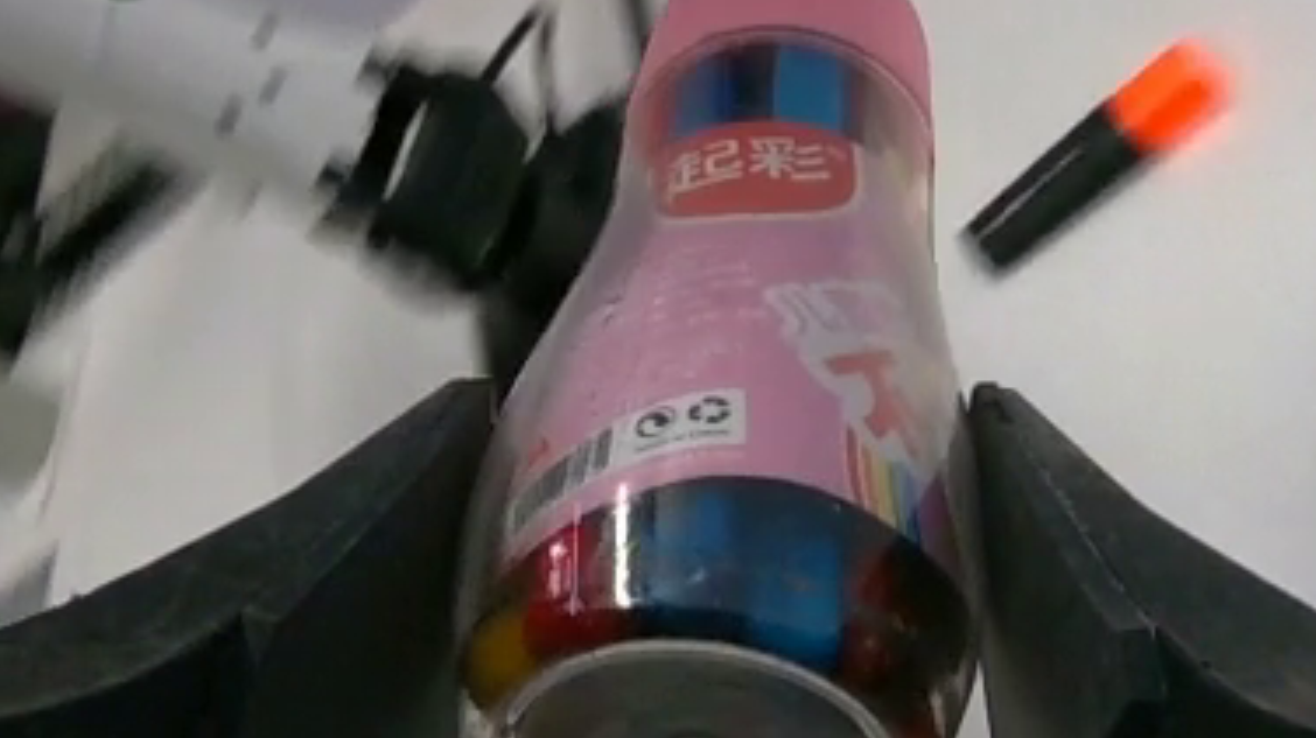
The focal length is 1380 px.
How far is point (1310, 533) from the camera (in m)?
0.398
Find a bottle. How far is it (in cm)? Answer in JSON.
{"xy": [719, 641], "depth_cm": 10.3}
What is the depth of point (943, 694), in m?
0.112
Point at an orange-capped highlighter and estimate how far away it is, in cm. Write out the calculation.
Pixel: (1177, 92)
Edges: (982, 253), (1217, 61)
Size in the image = √((1217 − 982)² + (253 − 61)²) = 303 px
Real size ≈ 10.7 cm
Distance = focal length × real size / size in the image = 1380 × 10.7 / 303 = 48.7 cm
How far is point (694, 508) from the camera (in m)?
0.108
